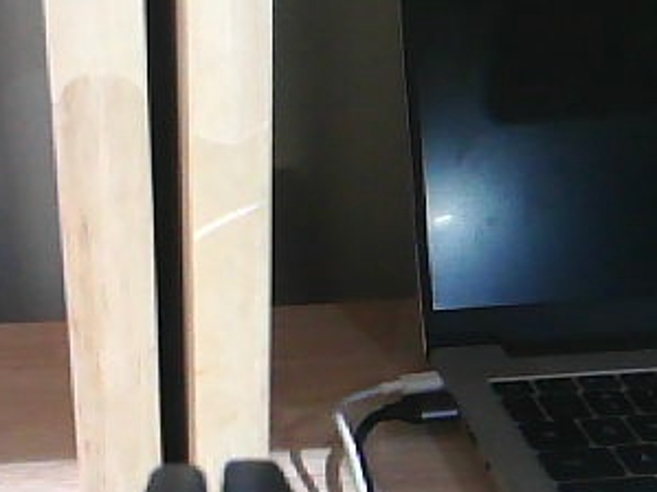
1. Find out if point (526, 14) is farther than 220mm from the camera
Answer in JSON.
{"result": true}
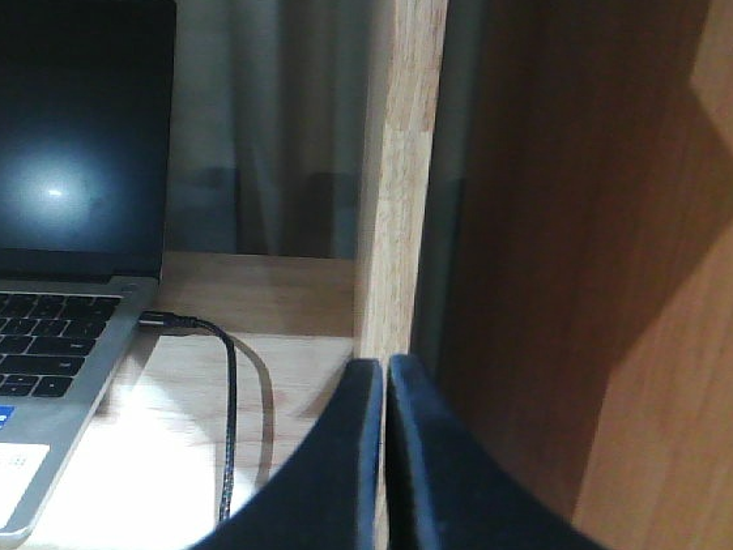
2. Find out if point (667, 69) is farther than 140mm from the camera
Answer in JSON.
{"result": true}
